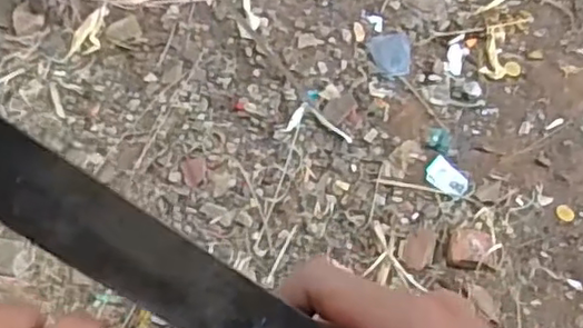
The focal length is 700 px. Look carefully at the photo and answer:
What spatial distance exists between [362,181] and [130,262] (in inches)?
46.31

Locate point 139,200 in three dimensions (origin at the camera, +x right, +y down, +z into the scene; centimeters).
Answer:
(-29.0, 7.3, 136.9)

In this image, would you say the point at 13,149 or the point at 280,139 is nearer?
the point at 13,149

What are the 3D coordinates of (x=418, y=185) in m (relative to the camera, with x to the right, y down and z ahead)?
(0.255, 0.043, 1.384)

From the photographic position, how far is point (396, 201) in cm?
136.4

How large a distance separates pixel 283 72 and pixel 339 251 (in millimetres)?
450

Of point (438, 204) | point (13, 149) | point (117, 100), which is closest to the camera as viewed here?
point (13, 149)

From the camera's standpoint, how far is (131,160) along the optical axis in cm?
140.2

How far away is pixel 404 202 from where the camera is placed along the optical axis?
135.9cm

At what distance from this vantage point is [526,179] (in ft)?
4.59

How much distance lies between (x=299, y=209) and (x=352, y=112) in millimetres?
259

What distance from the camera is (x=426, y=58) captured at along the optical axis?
156.6 cm

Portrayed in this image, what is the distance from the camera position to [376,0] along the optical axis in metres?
1.66

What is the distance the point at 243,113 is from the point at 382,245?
407mm

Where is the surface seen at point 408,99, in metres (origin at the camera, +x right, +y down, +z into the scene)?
(0.251, -0.135, 1.498)

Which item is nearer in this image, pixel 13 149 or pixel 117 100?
pixel 13 149

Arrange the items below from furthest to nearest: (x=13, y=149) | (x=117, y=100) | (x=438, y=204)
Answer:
(x=117, y=100), (x=438, y=204), (x=13, y=149)

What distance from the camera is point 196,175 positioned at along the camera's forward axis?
138.3 cm

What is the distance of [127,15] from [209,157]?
1.388ft

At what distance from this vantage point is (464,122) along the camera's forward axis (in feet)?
4.84

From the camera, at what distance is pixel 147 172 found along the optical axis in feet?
4.56

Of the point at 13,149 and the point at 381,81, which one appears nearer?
the point at 13,149

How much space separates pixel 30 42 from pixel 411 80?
2.684ft
